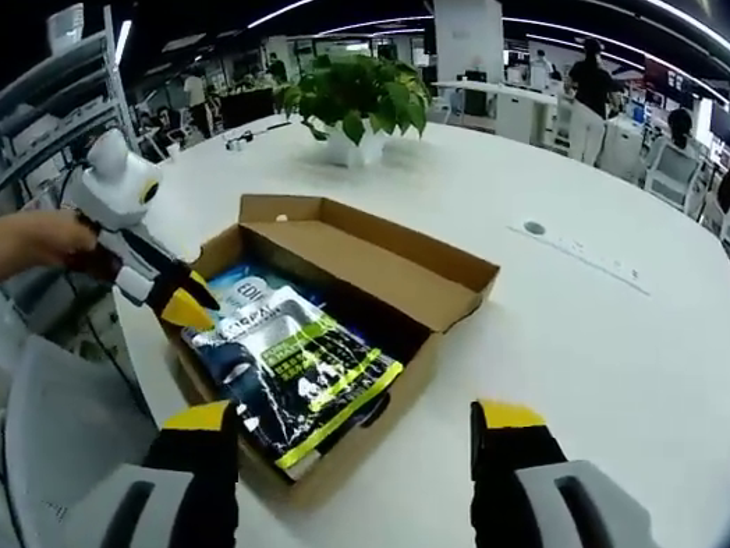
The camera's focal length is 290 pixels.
If I'm looking through this camera, how far away is point 495,335, in inches? Reply in plain English. Answer: It's 12.0 inches away.
Point 452,287 closer than 7 inches to the lens? (Y/N) Answer: N.
Could you check if point 433,420 is closer to the camera than 20 inches? (Y/N) Answer: Y.
How far does the camera sit from point 355,490, in inches? Reply in plain English. Answer: 7.7 inches, roughly.
What distance is point 545,126 from the camera at, in inches? Reply in plain English. Answer: The camera is 100.3 inches from point 545,126.
What's the as-the-crow-flies distance from point 449,63 to point 390,523, in inches? Reply in plain English. Answer: Straight line: 236.7 inches.
If you measured from the camera, how much farther would point 449,63 be than point 390,523, in inches? Reply in plain English. Answer: By about 161.5 inches.
